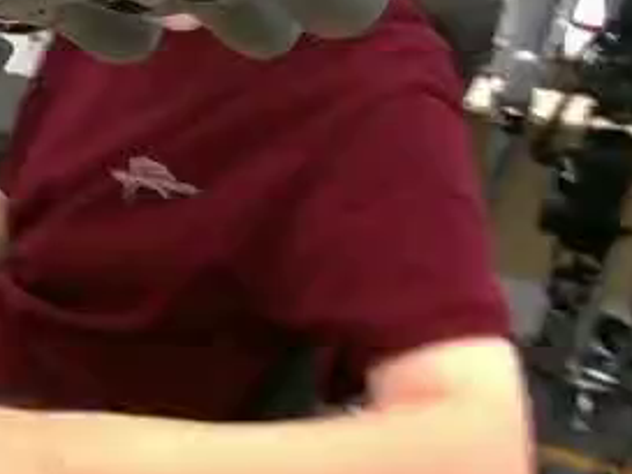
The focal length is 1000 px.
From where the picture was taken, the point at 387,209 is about 21.8 inches away.
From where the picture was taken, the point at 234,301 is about 24.8 inches away.
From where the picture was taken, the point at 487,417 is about 19.1 inches away.
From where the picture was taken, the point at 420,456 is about 18.2 inches away.
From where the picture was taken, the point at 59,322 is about 26.3 inches away.
